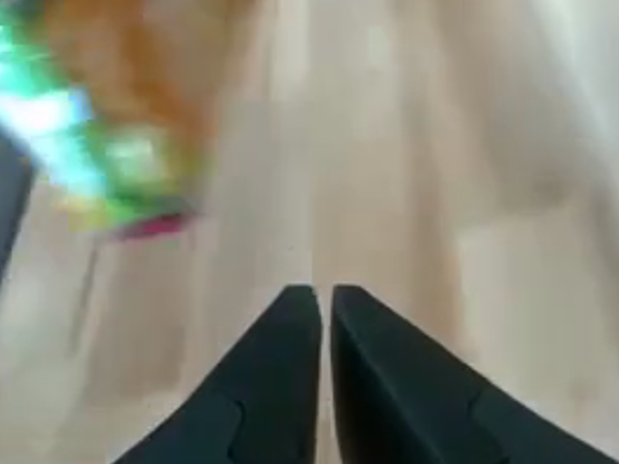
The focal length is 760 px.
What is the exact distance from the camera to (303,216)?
0.826 ft

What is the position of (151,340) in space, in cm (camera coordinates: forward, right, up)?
(24.9, -5.2, -3.6)

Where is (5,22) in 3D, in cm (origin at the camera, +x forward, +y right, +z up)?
(13.3, -5.5, 3.8)

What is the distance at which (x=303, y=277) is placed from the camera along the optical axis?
0.776 feet

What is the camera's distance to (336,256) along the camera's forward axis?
236mm

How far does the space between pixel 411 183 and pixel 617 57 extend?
0.239 ft

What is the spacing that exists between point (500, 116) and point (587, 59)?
0.03 m

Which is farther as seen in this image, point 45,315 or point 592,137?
point 45,315

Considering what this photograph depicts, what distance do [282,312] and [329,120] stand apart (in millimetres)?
187

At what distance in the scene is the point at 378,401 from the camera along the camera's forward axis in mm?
79

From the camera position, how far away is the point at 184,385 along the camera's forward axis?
0.23 metres

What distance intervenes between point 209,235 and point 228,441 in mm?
206

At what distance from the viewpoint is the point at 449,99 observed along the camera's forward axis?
0.26 metres

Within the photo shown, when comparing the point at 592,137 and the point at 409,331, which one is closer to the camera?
the point at 409,331

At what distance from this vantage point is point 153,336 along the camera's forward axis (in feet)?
0.82

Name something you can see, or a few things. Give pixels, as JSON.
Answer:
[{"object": "table", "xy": [322, 348]}]

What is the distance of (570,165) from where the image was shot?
219 mm
